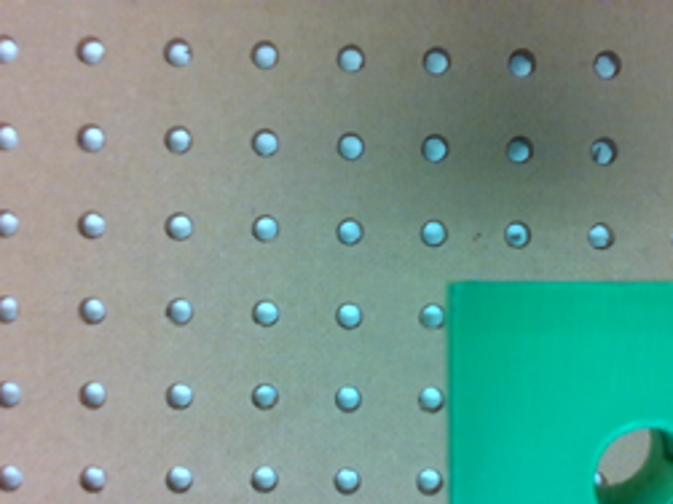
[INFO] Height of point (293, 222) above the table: 0 centimetres.
